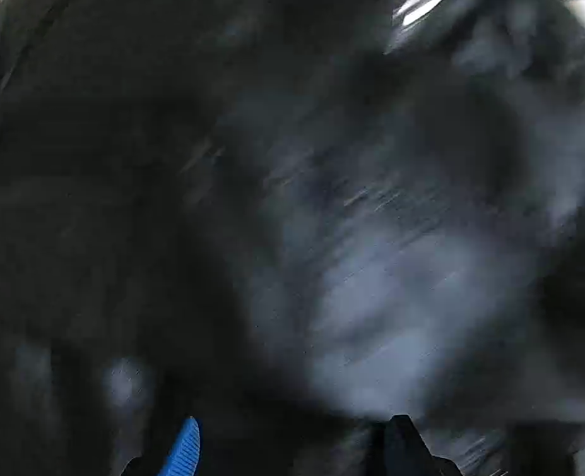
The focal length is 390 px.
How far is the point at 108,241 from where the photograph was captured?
0.110 metres

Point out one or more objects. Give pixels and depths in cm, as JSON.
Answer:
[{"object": "dark garment", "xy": [295, 209], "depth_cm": 10.4}]

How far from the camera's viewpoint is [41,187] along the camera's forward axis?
11.5cm

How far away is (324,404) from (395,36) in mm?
115

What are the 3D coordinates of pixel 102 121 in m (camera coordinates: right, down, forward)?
(-0.064, -0.043, 0.117)

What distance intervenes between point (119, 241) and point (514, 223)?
0.119 m

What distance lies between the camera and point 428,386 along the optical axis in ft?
0.319

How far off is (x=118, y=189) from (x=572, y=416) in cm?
16.5

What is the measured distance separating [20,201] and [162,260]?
65mm

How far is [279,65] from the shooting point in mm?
113

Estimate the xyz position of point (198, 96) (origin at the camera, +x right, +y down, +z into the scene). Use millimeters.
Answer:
(-29, -46, 114)

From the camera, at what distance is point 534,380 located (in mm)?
95

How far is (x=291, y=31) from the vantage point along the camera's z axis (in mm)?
114

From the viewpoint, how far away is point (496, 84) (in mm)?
106

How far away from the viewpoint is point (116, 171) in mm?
113
